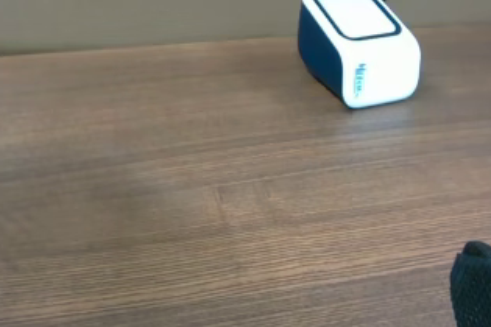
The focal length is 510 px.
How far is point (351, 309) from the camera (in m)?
0.296
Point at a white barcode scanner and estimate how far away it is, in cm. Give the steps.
Location: (360, 50)
Opposite edges: (298, 46), (418, 46)
Apparent span = 418 - 298 = 120 px
Physical span ≈ 12.2 cm
Depth = focal length · physical span / apparent span = 510 · 12.2 / 120 = 51.9 cm
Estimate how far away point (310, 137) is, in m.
0.453
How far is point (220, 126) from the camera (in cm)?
46.9
